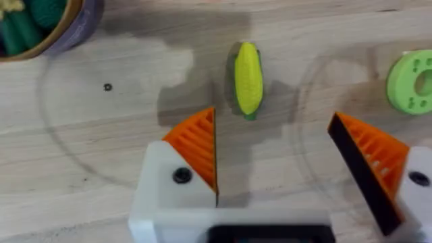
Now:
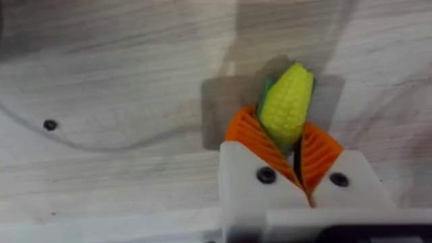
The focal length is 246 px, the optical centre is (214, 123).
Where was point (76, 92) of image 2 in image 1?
[127, 64]
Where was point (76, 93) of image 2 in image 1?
[127, 65]
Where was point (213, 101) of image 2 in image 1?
[211, 71]
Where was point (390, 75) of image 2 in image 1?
[312, 54]
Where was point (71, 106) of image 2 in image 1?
[122, 74]
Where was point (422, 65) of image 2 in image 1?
[327, 48]
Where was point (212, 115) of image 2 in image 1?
[211, 81]
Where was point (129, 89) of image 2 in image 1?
[160, 62]
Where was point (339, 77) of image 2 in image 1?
[283, 56]
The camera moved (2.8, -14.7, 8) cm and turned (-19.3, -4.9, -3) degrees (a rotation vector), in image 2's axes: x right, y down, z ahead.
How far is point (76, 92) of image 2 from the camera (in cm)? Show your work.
Match in image 1: (127, 64)
Lens distortion: small
Without the rotation = (127, 64) rotated by (19.3, 4.9, 3) degrees = (145, -37)
Parallax in y = -37 - 92 = -129 px
Pixels from centre = -37 - 123 = -160 px
Depth = (focal length · move down - pixels from centre · move ahead) / parallax = (246 · (-14.7) - (-160) · 8) / (-129) = (-3616.2 - (-1280)) / (-129) = -2336.2 / (-129) = 18.1 cm
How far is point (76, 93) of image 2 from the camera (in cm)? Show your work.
Match in image 1: (127, 65)
Lens distortion: small
Without the rotation = (127, 65) rotated by (19.3, 4.9, 3) degrees = (145, -36)
Parallax in y = -36 - 93 = -129 px
Pixels from centre = -36 - 123 = -159 px
Depth = (focal length · move down - pixels from centre · move ahead) / parallax = (246 · (-14.7) - (-159) · 8) / (-129) = (-3616.2 - (-1272)) / (-129) = -2344.2 / (-129) = 18.2 cm
